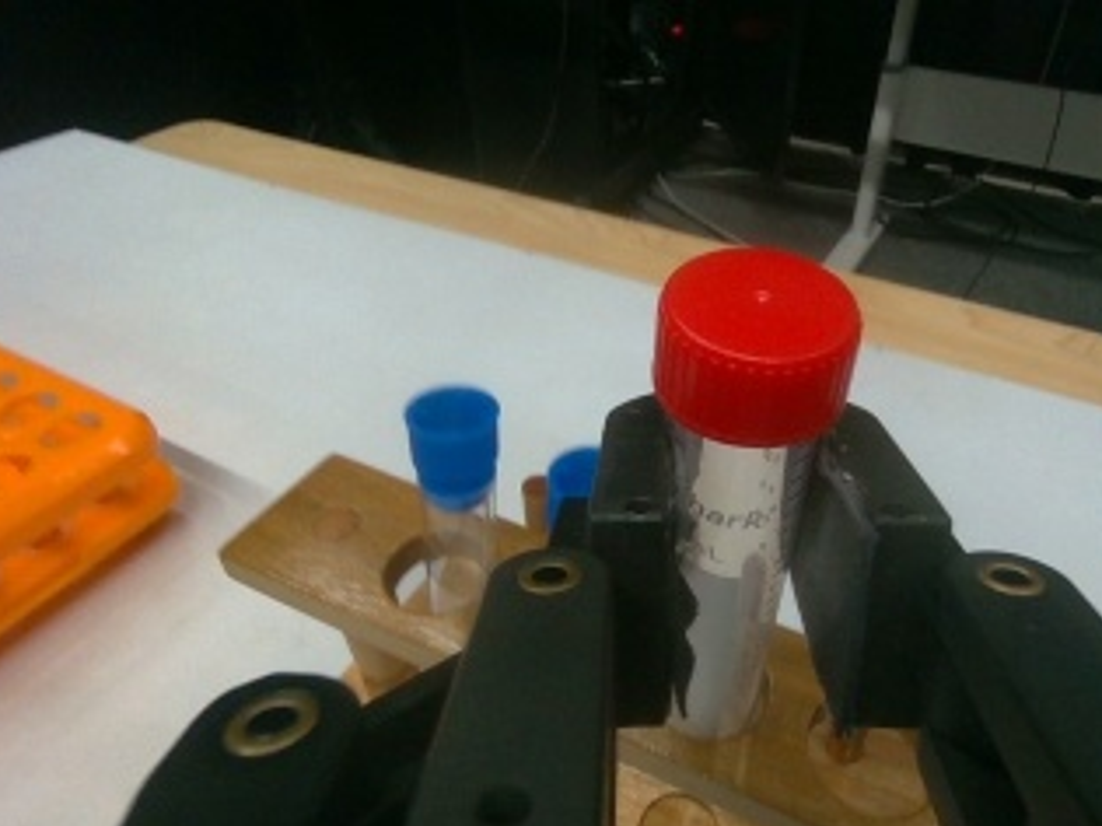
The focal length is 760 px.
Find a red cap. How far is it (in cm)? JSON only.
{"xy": [757, 320], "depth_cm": 6.5}
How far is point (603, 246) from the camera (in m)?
0.480
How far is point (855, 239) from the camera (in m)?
1.687
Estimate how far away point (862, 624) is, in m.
0.073
